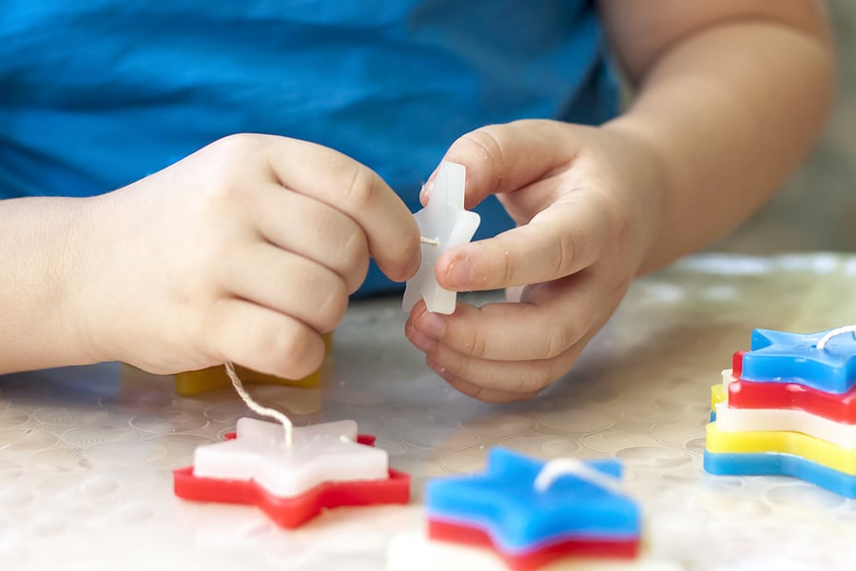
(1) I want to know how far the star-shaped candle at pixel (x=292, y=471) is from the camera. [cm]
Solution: about 38.2 centimeters
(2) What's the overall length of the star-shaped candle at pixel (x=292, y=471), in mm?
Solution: about 61 millimeters
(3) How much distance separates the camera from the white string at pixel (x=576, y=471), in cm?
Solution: about 35.4 centimeters
